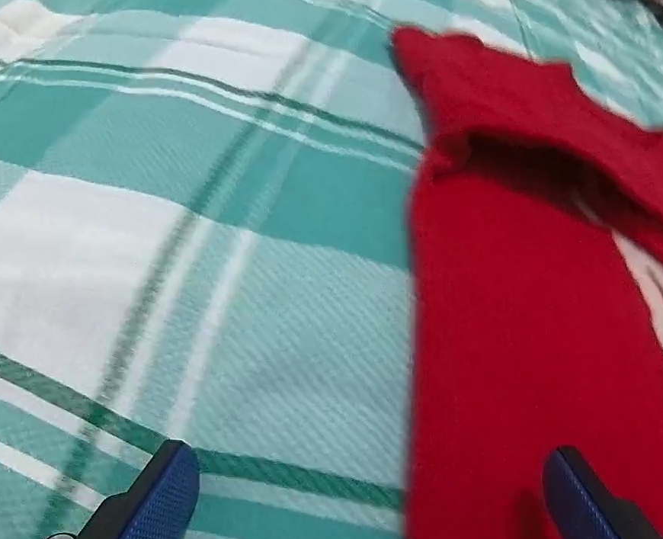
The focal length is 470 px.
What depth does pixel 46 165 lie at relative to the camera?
0.527 ft

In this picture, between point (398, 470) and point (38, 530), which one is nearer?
point (38, 530)

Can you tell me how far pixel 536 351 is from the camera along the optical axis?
0.473 ft

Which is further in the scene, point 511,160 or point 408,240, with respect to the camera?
point 511,160

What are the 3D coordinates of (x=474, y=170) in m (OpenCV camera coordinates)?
(0.066, -0.047, 0.210)

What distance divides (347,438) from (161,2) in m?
0.316

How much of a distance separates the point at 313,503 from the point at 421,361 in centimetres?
5.1

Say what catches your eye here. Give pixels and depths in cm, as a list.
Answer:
- red garment (565, 350): 14.8 cm
- bed (68, 273): 12.8 cm

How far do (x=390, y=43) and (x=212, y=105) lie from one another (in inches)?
6.03

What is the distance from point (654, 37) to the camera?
1.028 metres

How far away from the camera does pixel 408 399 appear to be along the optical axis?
0.124 meters

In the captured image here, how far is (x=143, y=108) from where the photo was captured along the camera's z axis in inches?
7.72

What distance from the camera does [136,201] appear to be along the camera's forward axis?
153mm

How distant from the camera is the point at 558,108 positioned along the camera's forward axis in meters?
0.304

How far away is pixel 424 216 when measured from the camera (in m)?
0.174

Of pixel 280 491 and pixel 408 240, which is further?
pixel 408 240

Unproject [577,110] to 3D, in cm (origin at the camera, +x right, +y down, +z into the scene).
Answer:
(19.0, -13.1, 32.1)

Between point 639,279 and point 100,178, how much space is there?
24.4cm
